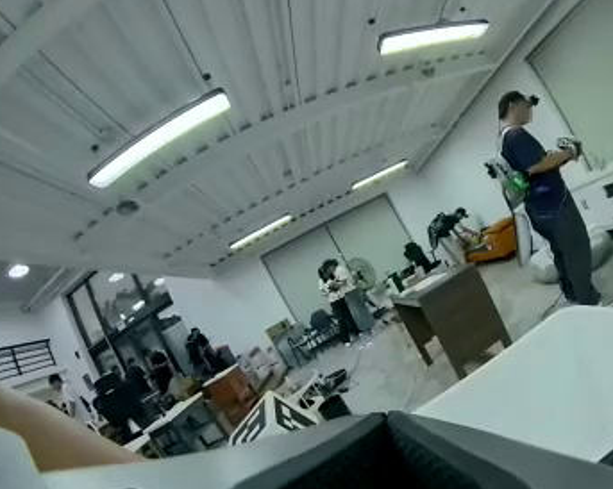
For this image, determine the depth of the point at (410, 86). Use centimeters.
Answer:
About 283cm
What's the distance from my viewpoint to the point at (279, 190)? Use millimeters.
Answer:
About 4676mm
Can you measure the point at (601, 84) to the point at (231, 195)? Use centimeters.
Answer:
About 492cm
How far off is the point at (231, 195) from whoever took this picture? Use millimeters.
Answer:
About 4056mm
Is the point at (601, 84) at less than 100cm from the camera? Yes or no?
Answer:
No
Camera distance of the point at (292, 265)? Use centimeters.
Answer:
About 513cm
